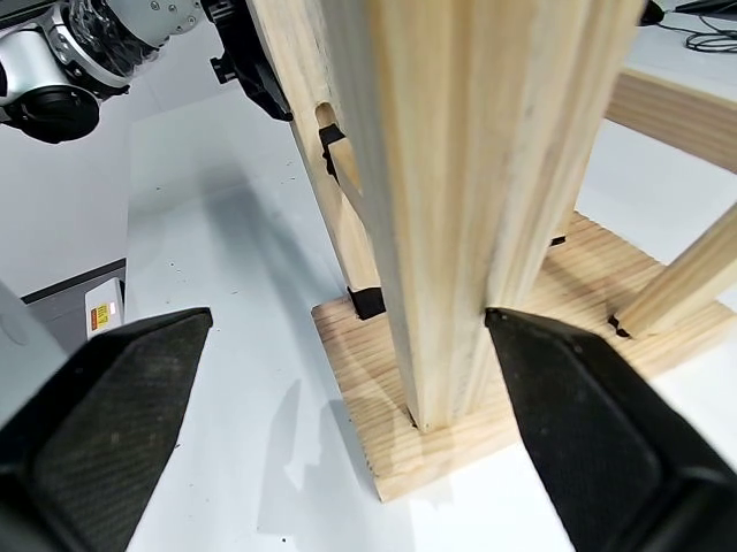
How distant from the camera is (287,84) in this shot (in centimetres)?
17.5

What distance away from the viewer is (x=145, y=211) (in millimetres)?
458

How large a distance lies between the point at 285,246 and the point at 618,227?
304 mm

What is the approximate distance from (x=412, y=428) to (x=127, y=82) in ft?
1.14

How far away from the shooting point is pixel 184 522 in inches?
7.93

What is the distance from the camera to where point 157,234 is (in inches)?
16.41

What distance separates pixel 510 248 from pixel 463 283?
0.01 meters

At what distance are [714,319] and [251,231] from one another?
0.39 metres

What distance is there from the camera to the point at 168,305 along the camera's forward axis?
33.1cm

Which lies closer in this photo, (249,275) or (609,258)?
(609,258)

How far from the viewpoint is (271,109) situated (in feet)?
0.62

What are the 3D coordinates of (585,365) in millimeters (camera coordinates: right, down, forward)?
(40, 12, 62)

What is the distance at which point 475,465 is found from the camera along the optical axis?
0.19 metres

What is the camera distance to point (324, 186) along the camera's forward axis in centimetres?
20.8

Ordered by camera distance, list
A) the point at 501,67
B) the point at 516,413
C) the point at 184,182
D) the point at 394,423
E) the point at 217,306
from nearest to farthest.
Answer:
the point at 501,67
the point at 516,413
the point at 394,423
the point at 217,306
the point at 184,182

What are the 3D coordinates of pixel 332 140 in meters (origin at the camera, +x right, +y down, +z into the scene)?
(-0.016, -0.083, 0.186)

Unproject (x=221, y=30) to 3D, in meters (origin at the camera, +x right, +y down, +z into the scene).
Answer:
(-0.077, -0.147, 0.193)

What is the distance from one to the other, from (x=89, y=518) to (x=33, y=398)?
2.1 centimetres

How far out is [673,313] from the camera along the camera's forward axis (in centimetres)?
18.9

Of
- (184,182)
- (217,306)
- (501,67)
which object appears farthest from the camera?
(184,182)

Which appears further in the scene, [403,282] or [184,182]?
[184,182]

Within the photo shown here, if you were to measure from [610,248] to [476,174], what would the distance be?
24.7cm

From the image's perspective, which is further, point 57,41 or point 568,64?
point 57,41
